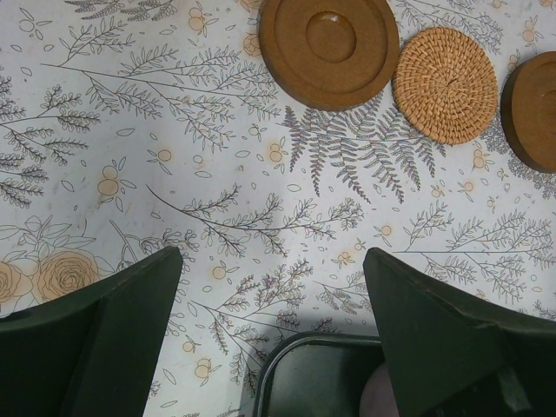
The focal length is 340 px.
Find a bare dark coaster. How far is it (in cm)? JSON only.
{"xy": [328, 47], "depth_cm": 25.5}
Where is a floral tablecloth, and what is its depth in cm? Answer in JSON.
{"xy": [129, 130], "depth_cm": 22.6}
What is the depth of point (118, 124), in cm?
22.4
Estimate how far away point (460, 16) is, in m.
0.290
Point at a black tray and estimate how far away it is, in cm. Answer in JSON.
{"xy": [313, 382], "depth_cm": 25.0}
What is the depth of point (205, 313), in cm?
23.5
